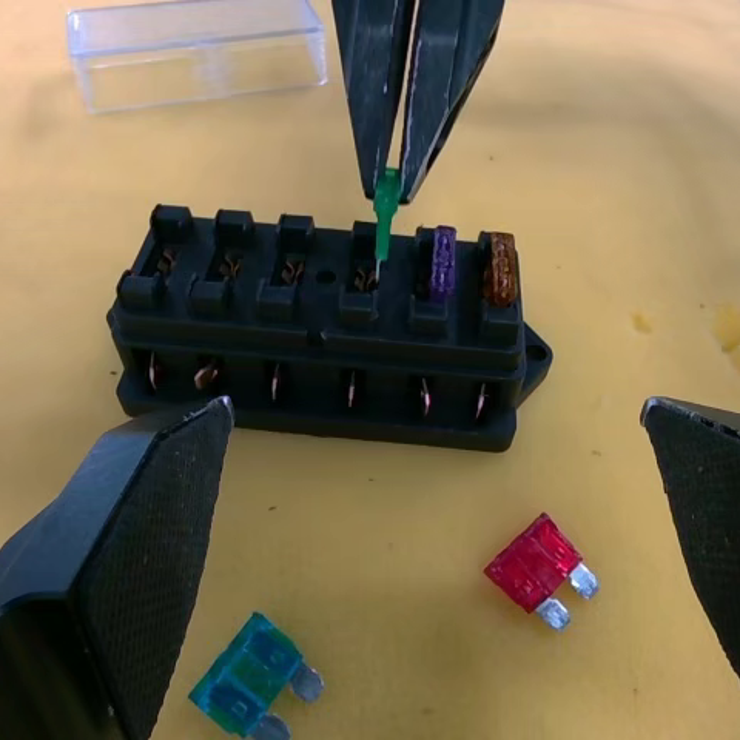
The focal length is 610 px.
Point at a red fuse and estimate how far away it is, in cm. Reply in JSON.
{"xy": [541, 555], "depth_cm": 12.7}
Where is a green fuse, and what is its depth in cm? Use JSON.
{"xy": [387, 188], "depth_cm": 13.1}
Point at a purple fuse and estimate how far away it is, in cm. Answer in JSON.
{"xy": [443, 255], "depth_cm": 14.0}
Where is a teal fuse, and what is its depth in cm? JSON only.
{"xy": [261, 662], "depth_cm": 11.4}
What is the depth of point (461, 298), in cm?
14.3
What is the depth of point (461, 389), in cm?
14.3
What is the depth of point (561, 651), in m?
0.121
